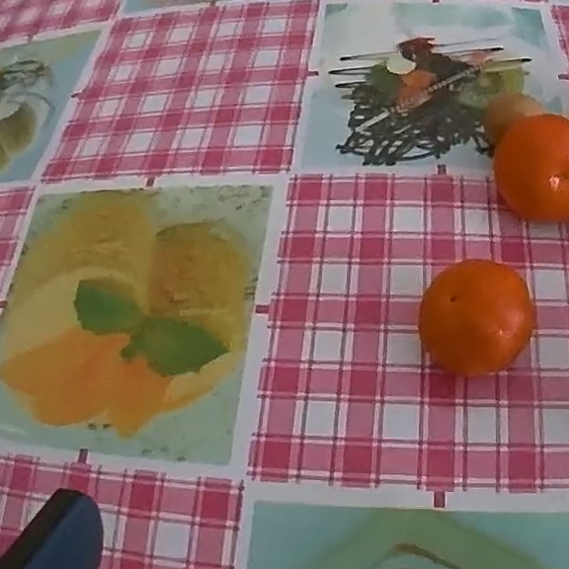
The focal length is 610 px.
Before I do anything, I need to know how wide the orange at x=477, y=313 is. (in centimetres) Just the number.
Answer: 3.6
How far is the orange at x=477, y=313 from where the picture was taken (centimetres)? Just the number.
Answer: 17.6
